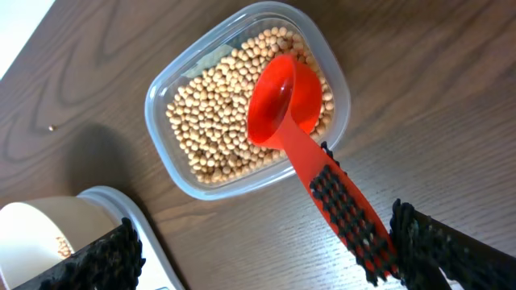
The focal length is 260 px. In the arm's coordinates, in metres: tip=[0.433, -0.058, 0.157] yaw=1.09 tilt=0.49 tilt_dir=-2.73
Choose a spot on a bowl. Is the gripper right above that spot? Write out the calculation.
Bowl: pixel (264, 15)
Where the gripper would land: (324, 159)
Gap right in the picture ~ -0.033 m
Gap up in the picture ~ 0.111 m
Picture right, in the arm's axes = (cos(yaw), sin(yaw)) = (cos(1.09), sin(1.09)) = (0.462, 0.887)
Picture up, in the arm's axes = (-sin(yaw), cos(yaw)) = (-0.887, 0.462)
Move = gap right * picture right + gap up * picture up = -0.033 * (0.462, 0.887) + 0.111 * (-0.887, 0.462) = (-0.114, 0.022) m
New position = tip + move = (0.433, -0.058) + (-0.114, 0.022) = (0.319, -0.036) m
Distance to move = sqrt((-0.114)**2 + 0.022**2) = 0.116 m
Lined up (within 0.02 m)? 0.116 >= 0.02, so no
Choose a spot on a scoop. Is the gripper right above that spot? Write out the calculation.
Scoop: pixel (276, 109)
Where the gripper would land: (324, 159)
Gap right in the picture ~ -0.025 m
Gap up in the picture ~ 0.047 m
Picture right, in the arm's axes = (cos(yaw), sin(yaw)) = (cos(1.09), sin(1.09)) = (0.462, 0.887)
Picture up, in the arm's axes = (-sin(yaw), cos(yaw)) = (-0.887, 0.462)
Move = gap right * picture right + gap up * picture up = -0.025 * (0.462, 0.887) + 0.047 * (-0.887, 0.462) = (-0.053, 0.000) m
New position = tip + move = (0.433, -0.058) + (-0.053, 0.000) = (0.380, -0.058) m
Distance to move = sqrt((-0.053)**2 + 0.000**2) = 0.053 m
Lined up (within 0.02 m)? 0.053 >= 0.02, so no
